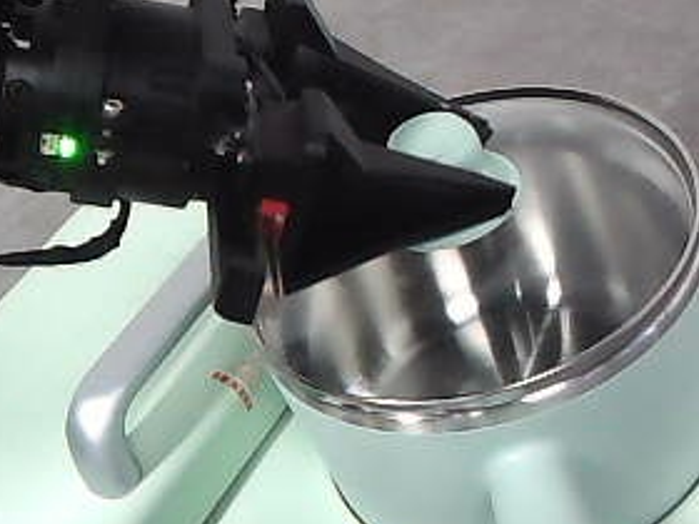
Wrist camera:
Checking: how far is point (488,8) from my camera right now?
76.4 cm
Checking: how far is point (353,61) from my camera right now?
35.6 cm
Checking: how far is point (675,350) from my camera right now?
34.7 cm
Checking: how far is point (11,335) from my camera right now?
51.0 cm
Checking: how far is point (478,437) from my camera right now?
33.4 cm
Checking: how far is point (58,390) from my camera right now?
46.8 cm
